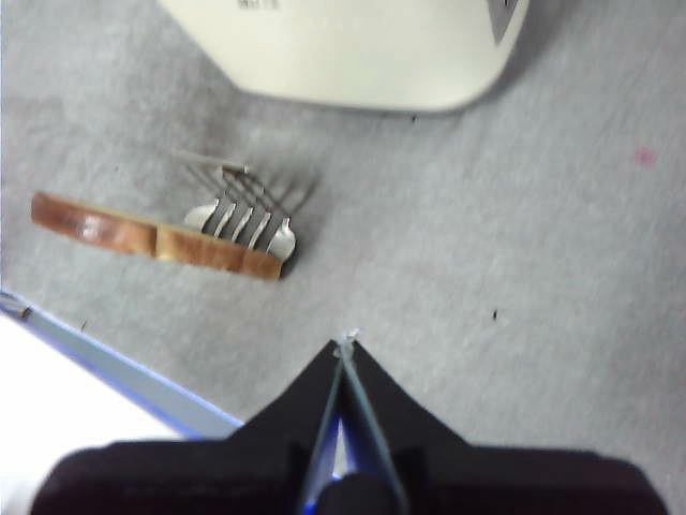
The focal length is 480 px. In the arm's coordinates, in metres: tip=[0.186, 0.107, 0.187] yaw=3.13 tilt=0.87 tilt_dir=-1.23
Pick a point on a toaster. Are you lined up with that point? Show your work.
Toaster: pixel (354, 48)
Spot straight below the gripper: (462, 418)
Offset right in the image ≈ -0.033 m
Offset up in the image ≈ 0.211 m
Image right, in the arm's axes = (cos(yaw), sin(yaw)) = (cos(3.13), sin(3.13)) = (-1.000, 0.012)
Image up, in the arm's axes = (-sin(yaw), cos(yaw)) = (-0.012, -1.000)
Move = offset right × image right + offset up × image up = -0.033 × (-1.000, 0.012) + 0.211 × (-0.012, -1.000) = (0.030, -0.211) m
New position = tip + move = (0.186, 0.107) + (0.030, -0.211) = (0.216, -0.104) m
Distance to move = √(0.030² + (-0.211)²) = 0.213 m
Lined up (within 0.02 m)? 0.213 ≥ 0.02, so no
